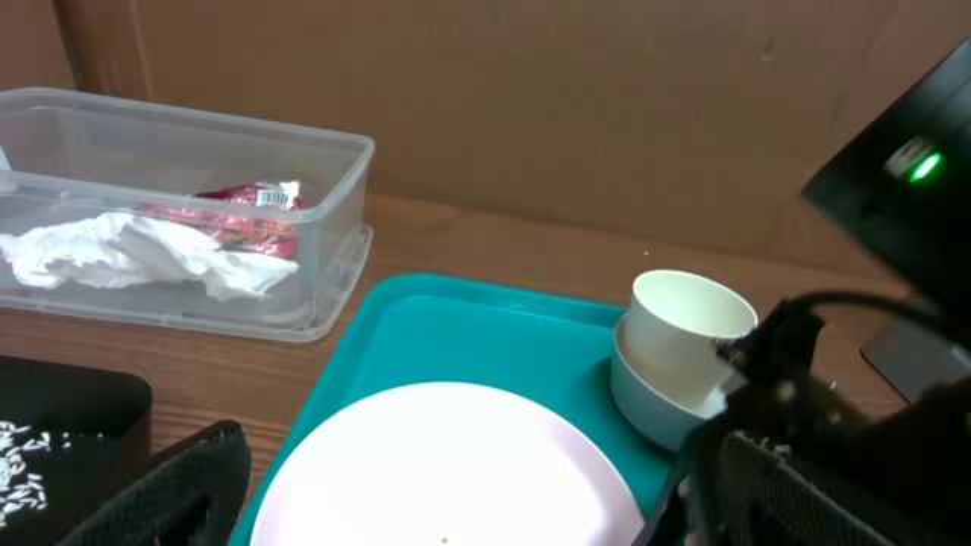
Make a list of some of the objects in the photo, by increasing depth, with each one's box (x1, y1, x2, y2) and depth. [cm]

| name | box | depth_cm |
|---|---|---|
| white plate | [250, 382, 643, 546] | 27.3 |
| white bowl | [610, 315, 725, 452] | 30.4 |
| red snack wrapper | [140, 180, 302, 258] | 32.3 |
| white cup | [622, 270, 757, 408] | 33.1 |
| white crumpled tissue | [0, 212, 299, 302] | 33.8 |
| teal tray | [229, 275, 672, 546] | 38.8 |
| clear plastic container | [0, 89, 373, 341] | 45.5 |

